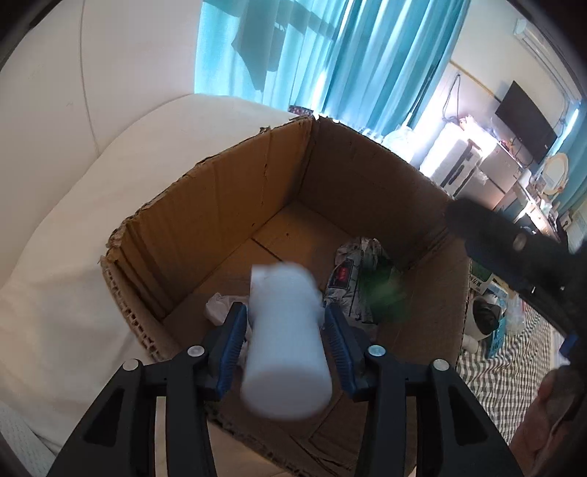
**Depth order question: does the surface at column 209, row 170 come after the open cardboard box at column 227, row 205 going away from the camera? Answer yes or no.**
no

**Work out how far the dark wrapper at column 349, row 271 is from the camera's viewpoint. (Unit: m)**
0.263 metres

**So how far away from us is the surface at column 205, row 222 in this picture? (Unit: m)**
0.195 metres

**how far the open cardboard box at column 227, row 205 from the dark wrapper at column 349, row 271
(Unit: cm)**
15.8 centimetres

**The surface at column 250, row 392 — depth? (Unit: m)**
0.078 metres

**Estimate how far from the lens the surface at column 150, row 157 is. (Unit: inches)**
13.7 inches

